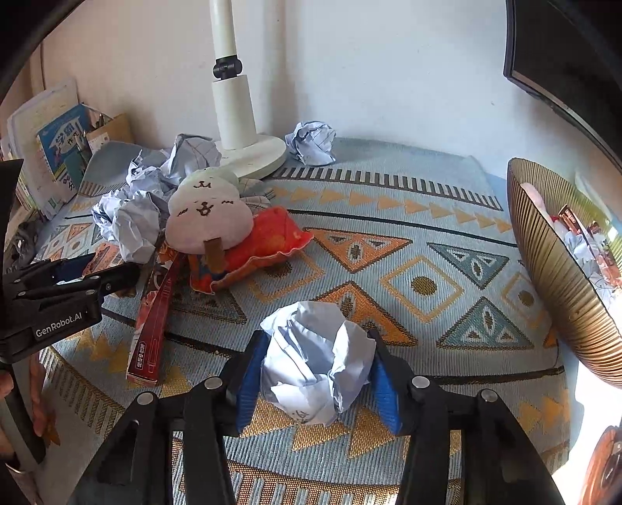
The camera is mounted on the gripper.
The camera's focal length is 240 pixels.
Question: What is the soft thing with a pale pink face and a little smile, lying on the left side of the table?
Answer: It is a plush toy.

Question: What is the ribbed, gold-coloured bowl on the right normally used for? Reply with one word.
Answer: Holding

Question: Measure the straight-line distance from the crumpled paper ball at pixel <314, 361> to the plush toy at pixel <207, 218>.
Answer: 9.6 centimetres

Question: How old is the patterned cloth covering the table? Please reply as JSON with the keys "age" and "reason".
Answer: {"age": null, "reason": "The photo doesn't show how old the cloth is, so I can't tell."}

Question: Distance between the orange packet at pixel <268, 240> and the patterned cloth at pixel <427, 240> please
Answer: 11.5 centimetres

